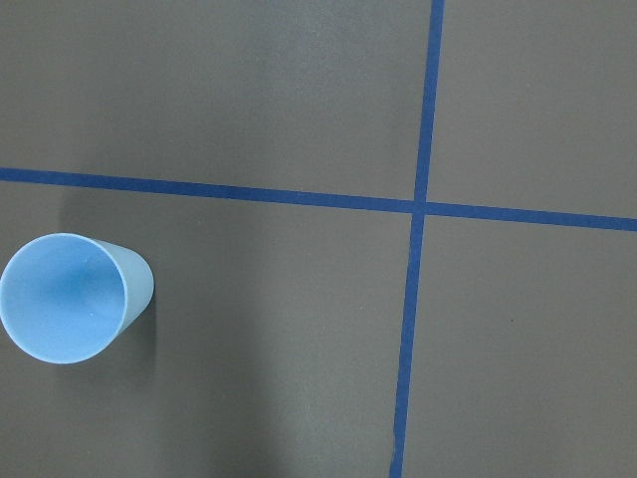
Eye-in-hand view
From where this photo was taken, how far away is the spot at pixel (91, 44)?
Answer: 34.5 centimeters or so.
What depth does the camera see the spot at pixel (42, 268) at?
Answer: It's about 30.2 centimeters away.
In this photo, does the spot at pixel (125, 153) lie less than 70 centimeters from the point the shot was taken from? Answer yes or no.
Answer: yes
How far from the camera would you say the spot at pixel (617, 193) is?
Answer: Estimated at 36.7 centimeters.
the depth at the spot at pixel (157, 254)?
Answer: It's 35.4 centimeters away.
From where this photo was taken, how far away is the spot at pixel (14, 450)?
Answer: I'd estimate 35.4 centimeters.
